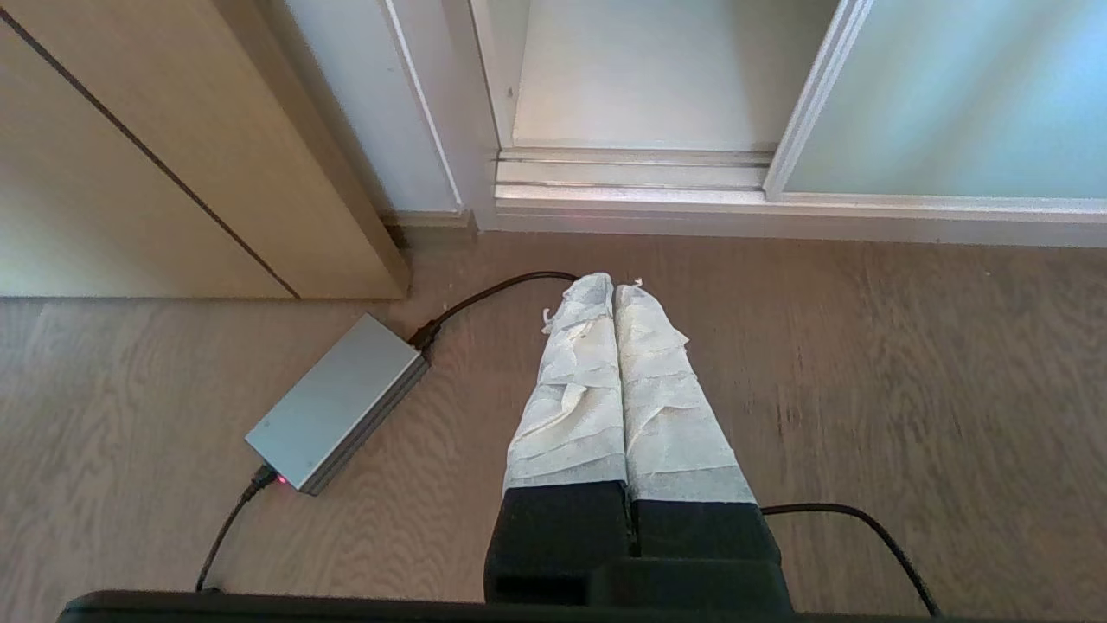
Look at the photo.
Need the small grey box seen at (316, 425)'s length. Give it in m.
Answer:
0.208 m
